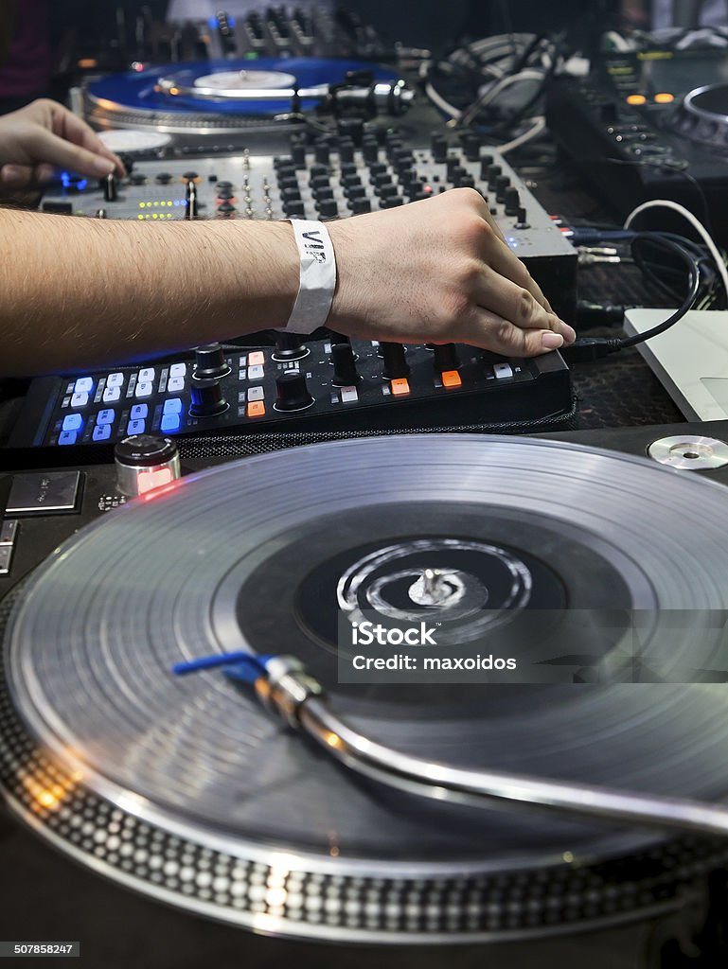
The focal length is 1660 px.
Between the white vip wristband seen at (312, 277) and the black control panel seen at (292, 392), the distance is 0.063 m.
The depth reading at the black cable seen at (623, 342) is 1.034 m.
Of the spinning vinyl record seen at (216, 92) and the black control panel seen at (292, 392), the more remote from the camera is the spinning vinyl record.
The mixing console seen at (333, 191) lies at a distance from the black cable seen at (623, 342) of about 0.260 m.
